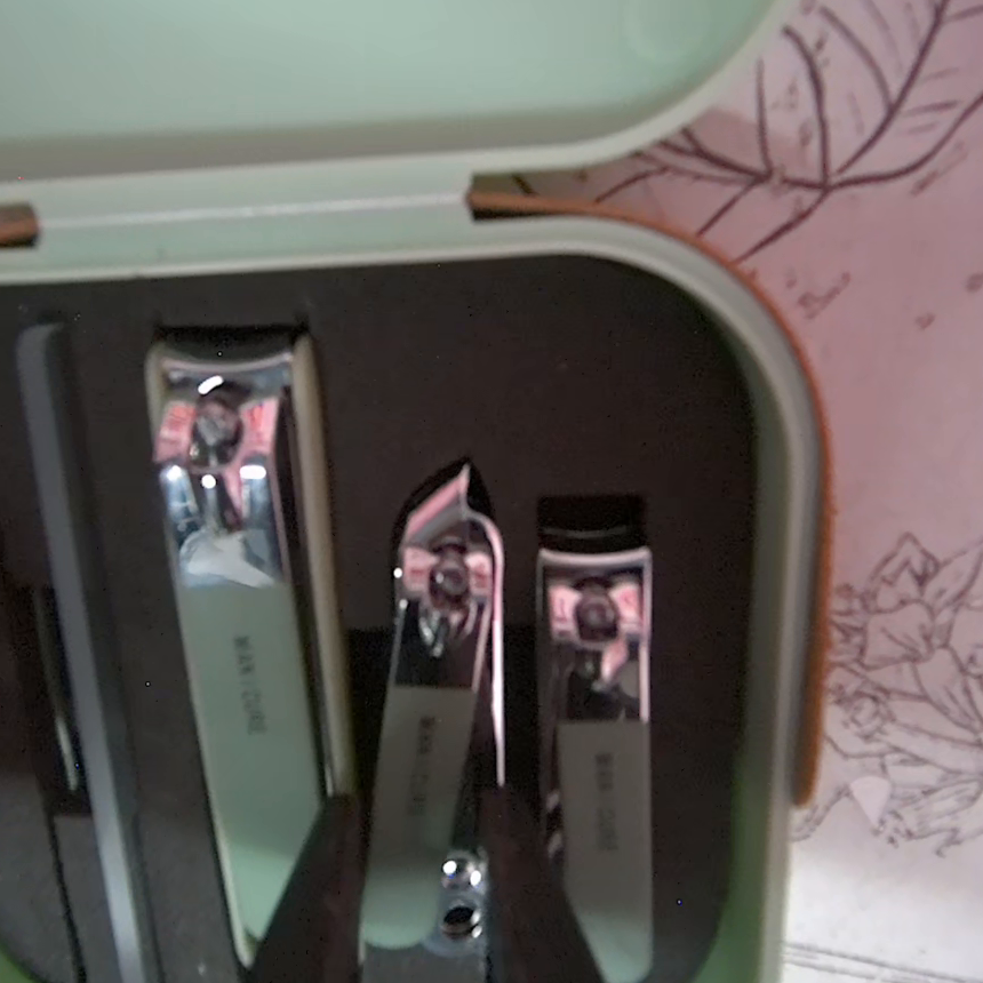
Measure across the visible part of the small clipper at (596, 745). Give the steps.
Actual size ≈ 1.2 cm
Endpoints: (541, 745), (648, 745)
Size in pixels = 648 - 541 = 107 px
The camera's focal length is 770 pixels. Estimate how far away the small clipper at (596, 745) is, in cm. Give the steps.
Depth = focal length × actual size / size in pixels = 770 × 1.2 / 107 = 8.6 cm
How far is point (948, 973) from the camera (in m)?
0.11
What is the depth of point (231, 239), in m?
0.08
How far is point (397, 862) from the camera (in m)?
0.10
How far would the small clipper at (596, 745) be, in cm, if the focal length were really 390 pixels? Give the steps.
Depth = focal length × actual size / size in pixels = 390 × 1.2 / 107 = 4.4 cm
